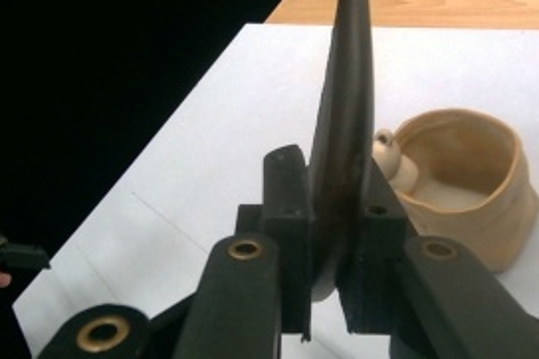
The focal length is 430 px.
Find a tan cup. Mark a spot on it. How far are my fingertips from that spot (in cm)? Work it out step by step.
Where the fingertips would meet: pixel (308, 185), depth ≈ 11.2 cm
Tan cup: pixel (486, 203), depth ≈ 20.7 cm
Ahead = object depth - fingertip depth = 20.7 - 11.2 = 9.5 cm
Right of the fingertips ≈ 9.3 cm
Down from the fingertips ≈ 1.4 cm
Total distance = √(ahead² + right² + down²) = √(9.5² + 9.3² + 1.4²) = 13.4 cm
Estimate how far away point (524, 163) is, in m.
0.219
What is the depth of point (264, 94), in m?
0.511
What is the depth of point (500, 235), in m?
0.229
